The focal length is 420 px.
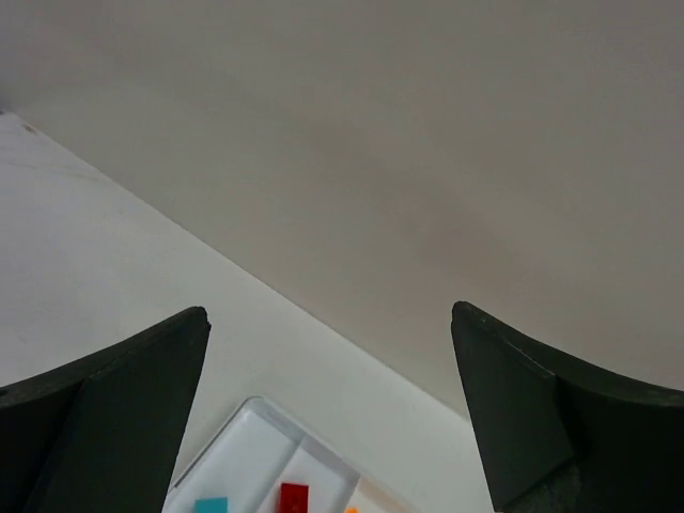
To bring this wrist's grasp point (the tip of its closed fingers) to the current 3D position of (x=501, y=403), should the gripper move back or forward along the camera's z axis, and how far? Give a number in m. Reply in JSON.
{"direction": "back", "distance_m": 0.046}

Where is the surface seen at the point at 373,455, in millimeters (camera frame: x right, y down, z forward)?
(38, 254, 544)

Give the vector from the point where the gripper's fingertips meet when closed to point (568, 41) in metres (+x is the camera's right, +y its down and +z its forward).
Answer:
(0.177, -0.187, 0.171)

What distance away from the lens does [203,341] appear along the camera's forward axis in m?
0.146

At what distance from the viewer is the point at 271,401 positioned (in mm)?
546

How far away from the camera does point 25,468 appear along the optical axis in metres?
0.065

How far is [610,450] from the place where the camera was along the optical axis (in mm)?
61

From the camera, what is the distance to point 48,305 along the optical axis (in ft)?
1.748

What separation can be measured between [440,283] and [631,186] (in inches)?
8.61

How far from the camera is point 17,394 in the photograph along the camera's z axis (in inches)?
2.94

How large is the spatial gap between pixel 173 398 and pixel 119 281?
0.540 metres

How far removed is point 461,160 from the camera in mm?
411

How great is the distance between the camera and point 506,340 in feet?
0.344

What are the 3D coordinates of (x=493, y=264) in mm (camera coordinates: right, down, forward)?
(162, 5, 458)

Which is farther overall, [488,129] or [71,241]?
[71,241]

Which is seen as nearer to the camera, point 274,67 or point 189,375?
point 189,375

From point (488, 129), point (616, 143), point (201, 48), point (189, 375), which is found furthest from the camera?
point (201, 48)

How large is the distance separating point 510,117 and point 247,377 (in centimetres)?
43.5

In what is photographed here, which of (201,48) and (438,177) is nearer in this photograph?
(438,177)

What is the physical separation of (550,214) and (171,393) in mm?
382

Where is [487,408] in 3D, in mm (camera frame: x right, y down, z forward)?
(39, 40, 113)

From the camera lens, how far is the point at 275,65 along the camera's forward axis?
0.445 m

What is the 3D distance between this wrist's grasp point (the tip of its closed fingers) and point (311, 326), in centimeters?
50.3

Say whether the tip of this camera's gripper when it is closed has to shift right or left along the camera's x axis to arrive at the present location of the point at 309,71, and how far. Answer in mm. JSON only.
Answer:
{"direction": "left", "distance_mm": 30}

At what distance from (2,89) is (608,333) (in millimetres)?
967

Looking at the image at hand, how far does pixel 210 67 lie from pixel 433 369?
48.4 cm

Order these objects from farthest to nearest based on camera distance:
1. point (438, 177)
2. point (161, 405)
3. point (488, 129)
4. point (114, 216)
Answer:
point (114, 216) → point (438, 177) → point (488, 129) → point (161, 405)
